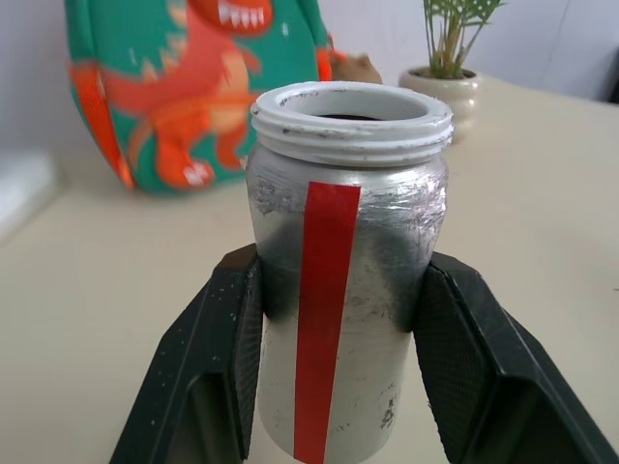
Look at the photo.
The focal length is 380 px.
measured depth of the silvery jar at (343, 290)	7.5 centimeters
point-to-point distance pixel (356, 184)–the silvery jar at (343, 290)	2.1 centimeters
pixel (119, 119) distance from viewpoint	33.0 centimeters
